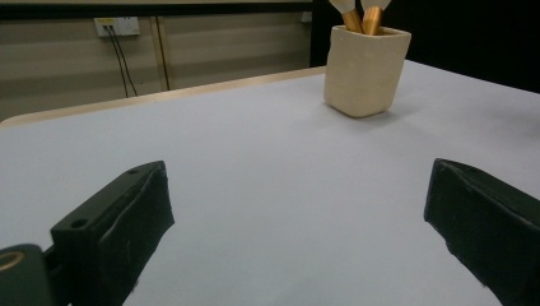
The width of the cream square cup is 0.096 meters.
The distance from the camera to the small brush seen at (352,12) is 0.334 meters.
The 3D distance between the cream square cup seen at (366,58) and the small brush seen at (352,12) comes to 0.058 meters.
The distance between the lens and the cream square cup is 0.335 meters.
